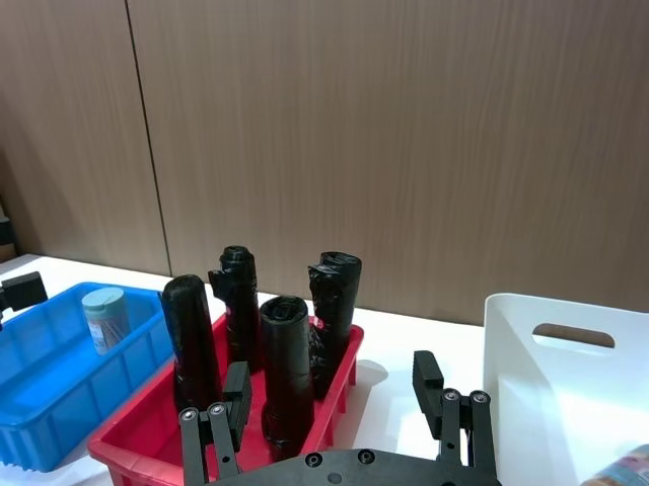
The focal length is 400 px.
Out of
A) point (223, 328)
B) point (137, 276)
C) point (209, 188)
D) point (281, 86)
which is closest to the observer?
point (223, 328)

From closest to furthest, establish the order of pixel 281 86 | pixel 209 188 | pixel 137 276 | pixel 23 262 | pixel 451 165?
pixel 451 165
pixel 281 86
pixel 209 188
pixel 137 276
pixel 23 262

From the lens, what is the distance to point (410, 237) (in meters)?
0.58

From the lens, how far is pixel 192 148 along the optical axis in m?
0.65

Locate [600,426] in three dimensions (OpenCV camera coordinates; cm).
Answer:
(29.0, 19.1, 41.3)

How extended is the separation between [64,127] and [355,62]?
1.797 ft

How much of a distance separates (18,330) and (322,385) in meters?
0.38

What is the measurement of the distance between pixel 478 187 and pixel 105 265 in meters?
0.72

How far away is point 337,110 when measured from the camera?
55.2 cm

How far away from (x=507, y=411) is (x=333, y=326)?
21.4cm

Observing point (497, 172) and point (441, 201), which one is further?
point (441, 201)

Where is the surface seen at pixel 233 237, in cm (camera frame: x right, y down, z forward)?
(-15.3, -1.1, 68.5)

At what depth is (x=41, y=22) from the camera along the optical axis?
0.65m

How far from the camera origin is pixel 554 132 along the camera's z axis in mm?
475

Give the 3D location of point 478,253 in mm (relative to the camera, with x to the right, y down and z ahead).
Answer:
(218, 14, 558)

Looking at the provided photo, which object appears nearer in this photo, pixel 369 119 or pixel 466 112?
pixel 466 112

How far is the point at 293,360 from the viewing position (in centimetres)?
32.8

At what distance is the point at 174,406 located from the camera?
0.40 metres

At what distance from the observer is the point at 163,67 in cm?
61.5

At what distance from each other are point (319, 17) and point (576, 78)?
31.8 centimetres

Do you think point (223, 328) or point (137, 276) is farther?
point (137, 276)

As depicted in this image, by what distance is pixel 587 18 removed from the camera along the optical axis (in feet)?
1.40

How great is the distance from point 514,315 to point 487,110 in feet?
0.82
